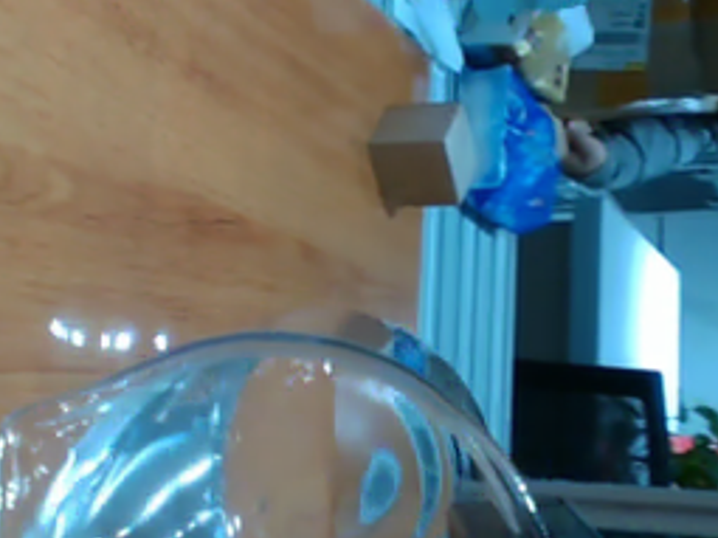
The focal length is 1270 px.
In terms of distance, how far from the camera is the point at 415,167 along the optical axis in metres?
0.786

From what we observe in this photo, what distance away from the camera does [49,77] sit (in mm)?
477

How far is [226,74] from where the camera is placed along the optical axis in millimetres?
611

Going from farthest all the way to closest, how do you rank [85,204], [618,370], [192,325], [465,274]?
[618,370] > [465,274] > [192,325] > [85,204]

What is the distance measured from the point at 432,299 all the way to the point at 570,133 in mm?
469

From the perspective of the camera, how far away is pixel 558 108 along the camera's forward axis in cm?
122.0

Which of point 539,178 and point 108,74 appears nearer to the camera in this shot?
point 108,74

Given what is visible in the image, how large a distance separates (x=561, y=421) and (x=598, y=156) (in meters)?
0.684

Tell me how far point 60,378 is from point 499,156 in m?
0.530

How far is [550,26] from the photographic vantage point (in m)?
0.972

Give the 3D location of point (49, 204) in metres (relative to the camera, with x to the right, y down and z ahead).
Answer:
(-0.117, -0.025, 0.477)

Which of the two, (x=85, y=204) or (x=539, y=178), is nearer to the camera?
(x=85, y=204)

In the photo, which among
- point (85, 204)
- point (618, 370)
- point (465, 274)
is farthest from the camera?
point (618, 370)

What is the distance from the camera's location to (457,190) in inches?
31.14

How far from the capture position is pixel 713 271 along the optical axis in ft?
12.467

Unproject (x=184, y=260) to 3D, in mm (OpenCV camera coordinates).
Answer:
(-79, -4, 572)

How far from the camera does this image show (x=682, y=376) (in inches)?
147.50

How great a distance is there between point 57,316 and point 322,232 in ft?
0.848

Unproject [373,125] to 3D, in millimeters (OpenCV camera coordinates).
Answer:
(9, -90, 793)

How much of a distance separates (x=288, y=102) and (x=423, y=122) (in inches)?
5.24

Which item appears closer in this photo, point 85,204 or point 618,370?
point 85,204

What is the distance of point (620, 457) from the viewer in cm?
188.6

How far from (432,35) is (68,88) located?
1.454 feet
